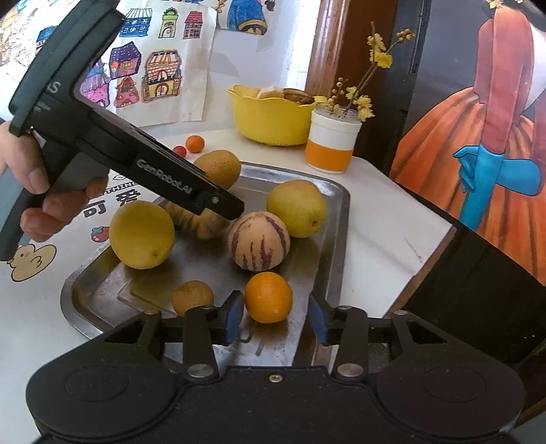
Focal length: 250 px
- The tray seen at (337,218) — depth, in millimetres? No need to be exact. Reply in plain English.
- The distance from the camera to the tray seen at (337,218) comes out to 272 mm.
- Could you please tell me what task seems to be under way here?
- A gripper seems to be picking up a small orange round item.
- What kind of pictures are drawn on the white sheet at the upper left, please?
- Colourful cartoon-like houses
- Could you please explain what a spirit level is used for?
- A spirit level is used to check whether a surface is perfectly horizontal or vertical.
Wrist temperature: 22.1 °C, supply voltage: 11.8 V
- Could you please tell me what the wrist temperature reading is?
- The wrist temperature is 22.1 °C.
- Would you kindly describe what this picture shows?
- A black gripper reaches over a dark tray of round fruit- or vegetable-like items on a white table, while a hand holds another black device on the left, with a yellow bowl and a pot of yellow flowers behind.
